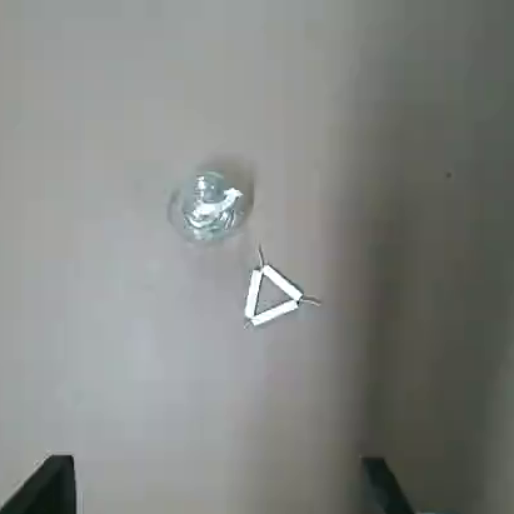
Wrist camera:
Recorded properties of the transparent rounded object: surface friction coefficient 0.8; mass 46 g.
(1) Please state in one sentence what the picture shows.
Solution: The picture shows a clear, shiny, rounded object and a white triangular frame with wire-like ends on a plain grey surface, with dark gripper tips at the lower edge.
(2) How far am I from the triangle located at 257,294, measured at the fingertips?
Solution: 426 millimetres
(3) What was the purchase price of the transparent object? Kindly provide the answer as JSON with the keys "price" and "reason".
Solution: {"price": null, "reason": "The price cannot be determined from the photo."}
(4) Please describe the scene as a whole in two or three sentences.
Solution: The view shows a plain, greyish surface that is largely empty, with a darker shaded area towards the right. Near the middle lie a see-through, rounded object with bright reflections and a white three-sided frame with thin ends protruding at its corners. Two dark gripper tips are visible along the bottom edge.
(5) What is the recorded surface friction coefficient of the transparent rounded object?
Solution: The recorded surface friction coefficient is 0.8.
